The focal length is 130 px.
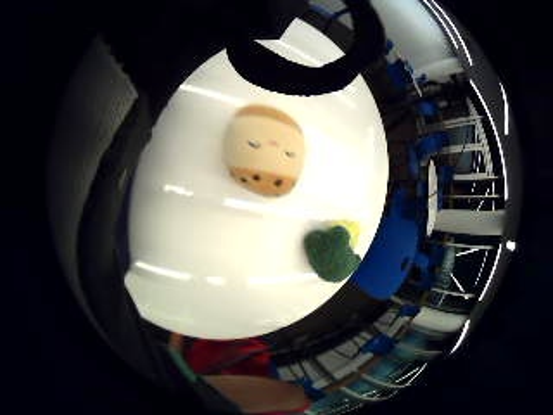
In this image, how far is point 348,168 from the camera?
304mm

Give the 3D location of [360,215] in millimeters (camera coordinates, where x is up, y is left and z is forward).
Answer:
(-46, -234, 345)

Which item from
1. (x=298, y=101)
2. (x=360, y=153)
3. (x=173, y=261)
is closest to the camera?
(x=173, y=261)

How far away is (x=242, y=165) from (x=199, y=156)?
86mm

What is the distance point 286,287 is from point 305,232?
13.5 centimetres

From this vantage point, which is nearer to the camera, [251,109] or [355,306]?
[251,109]

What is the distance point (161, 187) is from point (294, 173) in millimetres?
198

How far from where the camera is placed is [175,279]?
0.160 m

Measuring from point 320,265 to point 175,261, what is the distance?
0.265 m

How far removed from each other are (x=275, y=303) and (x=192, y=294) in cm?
17.8

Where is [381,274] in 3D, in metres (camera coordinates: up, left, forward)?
(-0.386, -0.520, 0.504)

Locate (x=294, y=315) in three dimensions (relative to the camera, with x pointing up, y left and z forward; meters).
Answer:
(-0.310, -0.037, 0.272)

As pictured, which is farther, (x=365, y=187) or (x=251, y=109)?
(x=365, y=187)

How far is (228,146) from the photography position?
16.0 cm

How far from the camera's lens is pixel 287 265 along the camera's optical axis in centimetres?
25.5

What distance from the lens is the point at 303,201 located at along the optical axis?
0.843 ft

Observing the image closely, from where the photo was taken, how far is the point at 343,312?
5.123 ft

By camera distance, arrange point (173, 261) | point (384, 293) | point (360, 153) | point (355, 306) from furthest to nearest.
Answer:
point (355, 306), point (384, 293), point (360, 153), point (173, 261)

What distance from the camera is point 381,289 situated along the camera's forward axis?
477mm

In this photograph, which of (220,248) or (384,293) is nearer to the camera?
(220,248)

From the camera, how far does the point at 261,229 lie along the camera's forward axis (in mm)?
226

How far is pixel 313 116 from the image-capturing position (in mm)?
248

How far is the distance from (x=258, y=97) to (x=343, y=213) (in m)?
0.318
